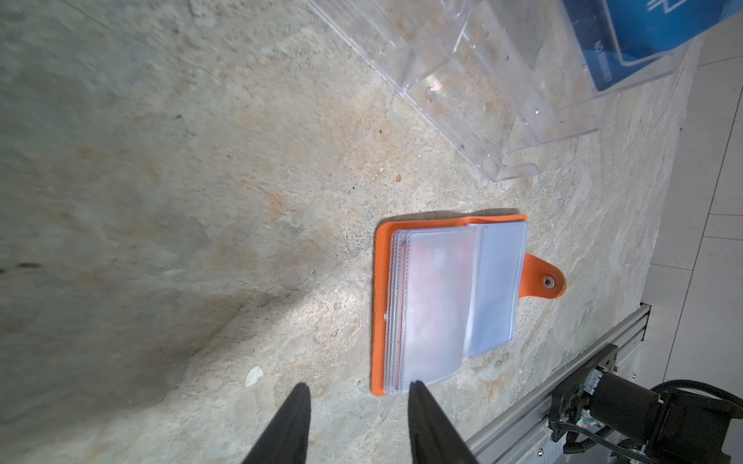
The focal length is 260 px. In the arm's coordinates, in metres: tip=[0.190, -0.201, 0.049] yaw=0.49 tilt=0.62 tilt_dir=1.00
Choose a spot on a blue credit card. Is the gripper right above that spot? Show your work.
Blue credit card: at (625, 31)
Going straight down, the gripper lands at: (308, 339)
Gap right in the picture ≈ 0.135 m
Gap up in the picture ≈ 0.139 m
Picture right, in the arm's axes = (cos(yaw), sin(yaw)) = (cos(0.49), sin(0.49)) = (0.882, 0.471)
Picture up, in the arm's axes = (-sin(yaw), cos(yaw)) = (-0.471, 0.882)
Move = gap right × picture right + gap up × picture up = 0.135 × (0.882, 0.471) + 0.139 × (-0.471, 0.882) = (0.054, 0.186) m
Goal = tip + move = (0.190, -0.201) + (0.054, 0.186) = (0.244, -0.015) m
Distance to move = √(0.054² + 0.186²) = 0.194 m
Lined up (within 0.02 m)? 0.194 ≥ 0.02, so no
